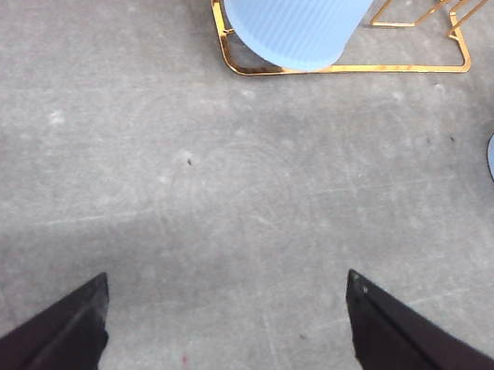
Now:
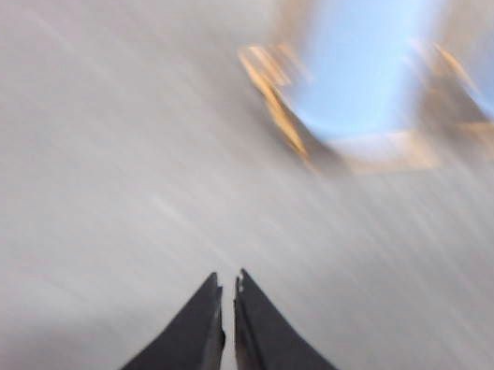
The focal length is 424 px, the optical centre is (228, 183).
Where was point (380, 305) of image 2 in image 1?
[274, 238]
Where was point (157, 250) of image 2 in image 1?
[26, 158]
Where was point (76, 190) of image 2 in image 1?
out of view
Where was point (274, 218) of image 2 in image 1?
[178, 128]
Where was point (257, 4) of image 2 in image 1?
out of view
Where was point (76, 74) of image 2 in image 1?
out of view
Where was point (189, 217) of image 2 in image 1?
[72, 117]
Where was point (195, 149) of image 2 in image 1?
[90, 22]
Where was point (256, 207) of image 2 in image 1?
[159, 113]
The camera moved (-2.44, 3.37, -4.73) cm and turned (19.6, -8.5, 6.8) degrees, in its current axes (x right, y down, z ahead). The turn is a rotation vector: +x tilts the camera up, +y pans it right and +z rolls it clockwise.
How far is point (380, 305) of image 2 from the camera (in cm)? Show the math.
Same point in image 1: (274, 238)
Lens distortion: small
With the camera's turn undone = (274, 238) rotated by (-19.6, 8.5, -6.8) degrees = (365, 392)
Parallax in y = 392 − 305 = 87 px
Pixels from centre = 392 − 183 = 209 px
Depth = (focal length × move down − pixels from centre × move ahead) / parallax = (424 × 3.37 − 209 × (-4.73)) / 87 = (1428.88 − (-988.57)) / 87 = 2417.45 / 87 = 27.8 cm
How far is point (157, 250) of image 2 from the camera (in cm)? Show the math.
Same point in image 1: (26, 158)
Lens distortion: small
With the camera's turn undone = (26, 158) rotated by (-19.6, 8.5, -6.8) degrees = (99, 324)
Parallax in y = 324 − 250 = 74 px
Pixels from centre = 324 − 183 = 141 px
Depth = (focal length × move down − pixels from centre × move ahead) / parallax = (424 × 3.37 − 141 × (-4.73)) / 74 = (1428.88 − (-666.93)) / 74 = 2095.81 / 74 = 28.3 cm
